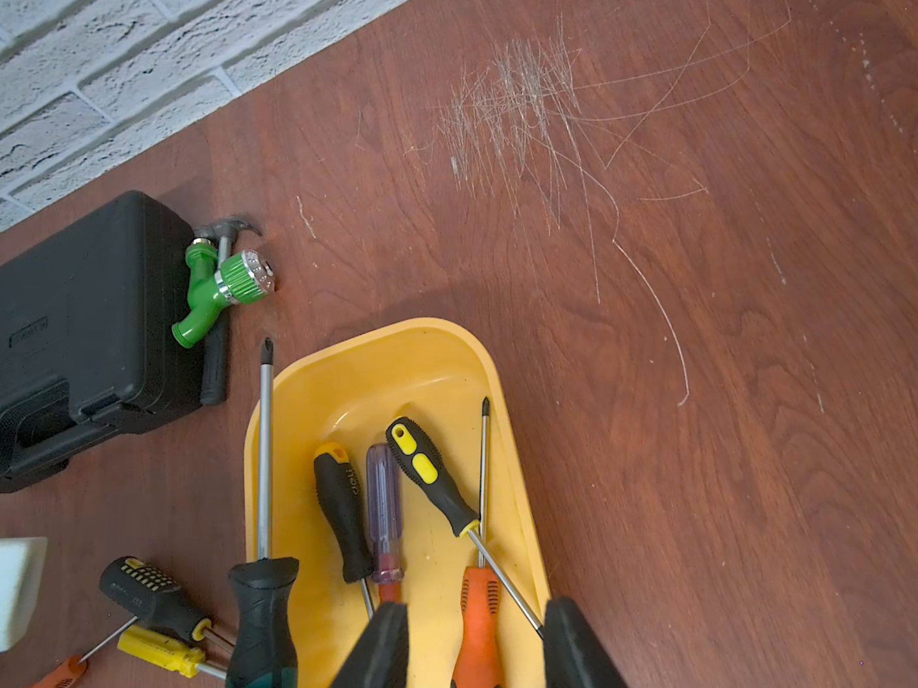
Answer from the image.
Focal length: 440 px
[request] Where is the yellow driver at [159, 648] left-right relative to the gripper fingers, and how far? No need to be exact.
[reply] Measured left/right from the fingertips, the yellow driver at [159, 648] sits 229 mm left.
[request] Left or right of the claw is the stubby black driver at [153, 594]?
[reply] From the hand's current position, the stubby black driver at [153, 594] is to the left.
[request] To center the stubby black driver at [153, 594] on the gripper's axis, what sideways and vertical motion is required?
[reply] The alignment correction needed for the stubby black driver at [153, 594] in the tool frame is 235 mm left and 184 mm down.
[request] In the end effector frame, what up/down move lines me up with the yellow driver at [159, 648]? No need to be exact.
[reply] The gripper-frame vertical offset from the gripper line to the yellow driver at [159, 648] comes out to 213 mm down.
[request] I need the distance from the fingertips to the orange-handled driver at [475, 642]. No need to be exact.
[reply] Distance from the claw tips to the orange-handled driver at [475, 642] is estimated at 173 mm.
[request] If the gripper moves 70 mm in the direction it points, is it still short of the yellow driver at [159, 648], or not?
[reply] yes
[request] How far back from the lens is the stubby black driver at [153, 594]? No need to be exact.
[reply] The distance from the camera to the stubby black driver at [153, 594] is 315 mm.
